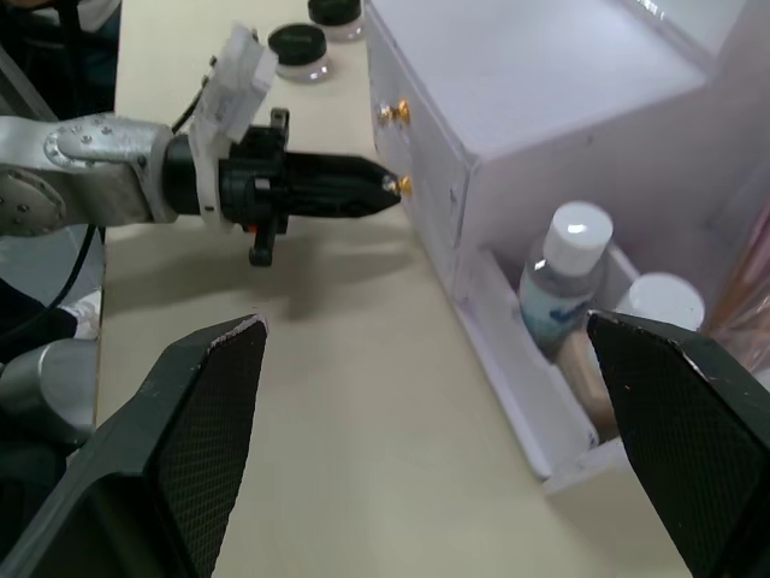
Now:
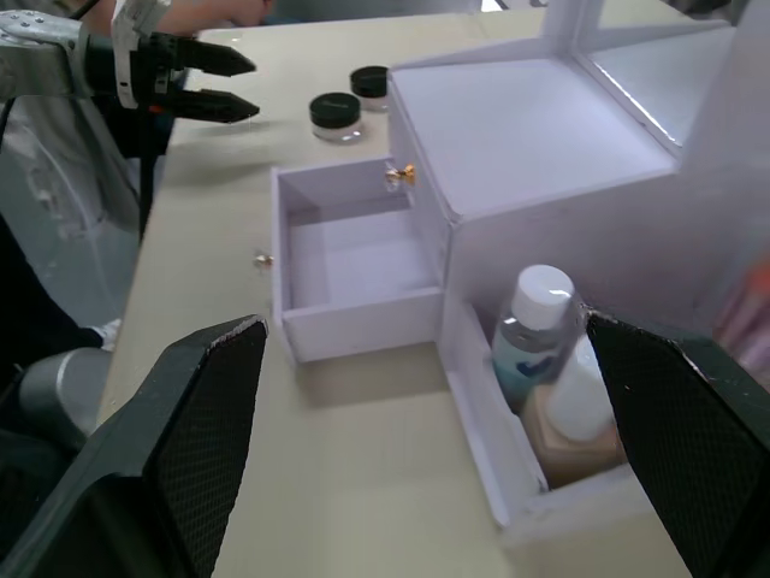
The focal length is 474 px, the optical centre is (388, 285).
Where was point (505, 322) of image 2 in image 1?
[535, 268]
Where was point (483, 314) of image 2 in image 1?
[504, 261]
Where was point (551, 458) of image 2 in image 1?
[598, 407]
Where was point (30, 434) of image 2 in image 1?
[20, 436]
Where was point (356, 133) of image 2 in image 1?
[324, 68]
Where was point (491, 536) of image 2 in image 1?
[531, 486]
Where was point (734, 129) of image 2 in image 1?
out of view
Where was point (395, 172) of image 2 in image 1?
[387, 112]
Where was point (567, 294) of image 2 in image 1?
[606, 234]
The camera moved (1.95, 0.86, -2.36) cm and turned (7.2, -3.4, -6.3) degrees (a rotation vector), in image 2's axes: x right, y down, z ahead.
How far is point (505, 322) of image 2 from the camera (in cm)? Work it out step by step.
Match in image 1: (535, 268)
Lens distortion: small
With the camera's turn undone = (535, 268) rotated by (-7.2, 3.4, 6.3) degrees = (565, 346)
Shift in x = 565 - 505 = 60 px
Pixels from centre = 565 - 388 = 177 px
Depth = (focal length * move right - pixels from centre * move ahead) / shift = (474 * 1.95 - 177 * (-2.36)) / 60 = (924.3 - (-417.72)) / 60 = 1342.02 / 60 = 22.4 cm
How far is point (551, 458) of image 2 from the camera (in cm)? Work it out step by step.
Match in image 1: (598, 407)
Lens distortion: small
With the camera's turn undone = (598, 407) rotated by (-7.2, 3.4, 6.3) degrees = (624, 504)
Shift in x = 624 - 551 = 73 px
Pixels from centre = 624 - 388 = 236 px
Depth = (focal length * move right - pixels from centre * move ahead) / shift = (474 * 1.95 - 236 * (-2.36)) / 73 = (924.3 - (-556.96)) / 73 = 1481.26 / 73 = 20.3 cm
